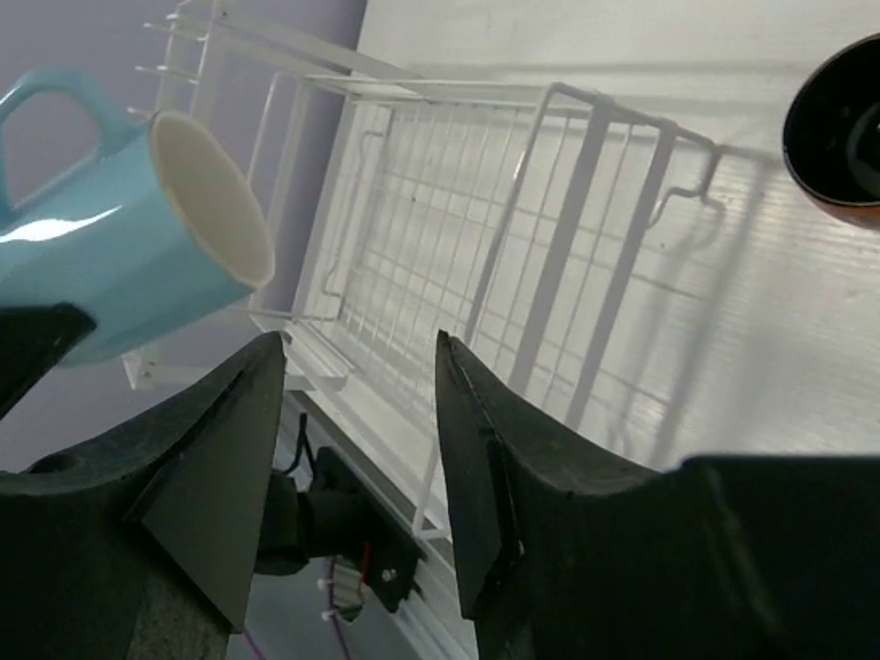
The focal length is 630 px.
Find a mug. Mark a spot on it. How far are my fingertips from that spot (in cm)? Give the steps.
Where the fingertips would meet: at (355, 349), depth ≈ 14.9 cm
Mug: at (150, 238), depth ≈ 22.3 cm
Forward = object depth - fingertip depth = 22.3 - 14.9 = 7.4 cm
Right of the fingertips ≈ -7.6 cm
Down from the fingertips ≈ -3.0 cm
Total distance = sqrt(forward^2 + right^2 + down^2) = sqrt(7.4^2 + (-7.6)^2 + (-3.0)^2) = 11.0 cm
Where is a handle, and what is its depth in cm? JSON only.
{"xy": [71, 82], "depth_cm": 22.1}
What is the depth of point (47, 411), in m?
0.757
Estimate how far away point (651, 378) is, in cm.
39.0
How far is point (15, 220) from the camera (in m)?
0.241
